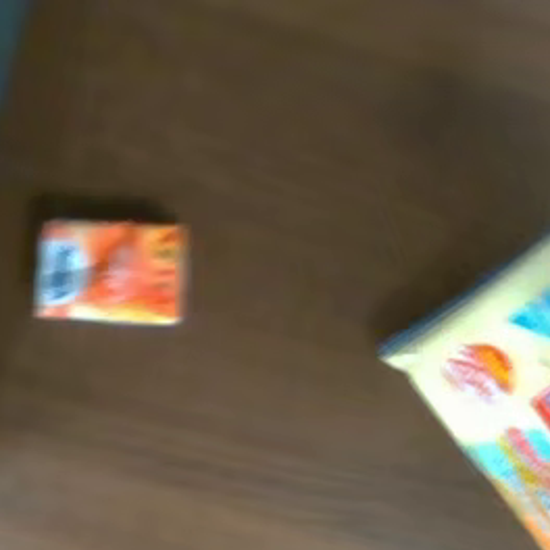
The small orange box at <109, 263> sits 36 centimetres from the camera.
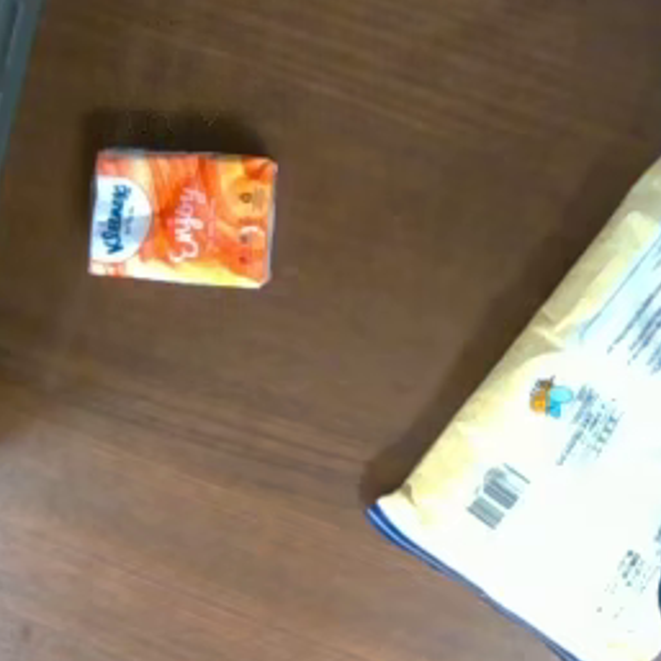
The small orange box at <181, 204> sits 34 centimetres from the camera.
